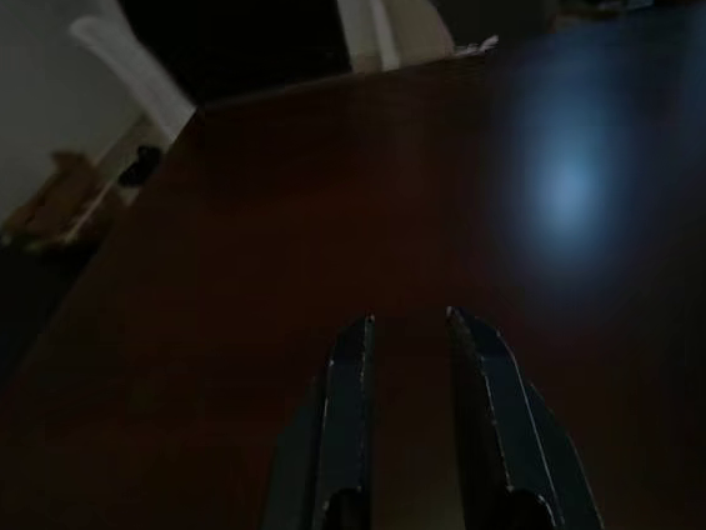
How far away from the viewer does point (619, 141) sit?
0.405m

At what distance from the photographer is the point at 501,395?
0.253ft

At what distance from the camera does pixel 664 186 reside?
1.151ft

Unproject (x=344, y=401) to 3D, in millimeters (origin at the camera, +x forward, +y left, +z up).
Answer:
(79, 1, -21)

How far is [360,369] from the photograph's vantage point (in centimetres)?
8.5

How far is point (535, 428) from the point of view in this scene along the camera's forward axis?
7.2 centimetres

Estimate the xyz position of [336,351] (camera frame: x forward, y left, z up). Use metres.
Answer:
(0.090, 0.003, -0.015)

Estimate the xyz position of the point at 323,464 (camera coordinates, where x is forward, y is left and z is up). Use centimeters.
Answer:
(6.9, 0.4, -2.7)

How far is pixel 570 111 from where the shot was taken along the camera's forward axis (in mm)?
459

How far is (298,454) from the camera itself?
0.072 metres

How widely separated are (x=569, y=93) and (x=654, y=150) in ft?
0.424

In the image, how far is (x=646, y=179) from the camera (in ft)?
1.185

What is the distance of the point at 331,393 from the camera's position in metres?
0.081
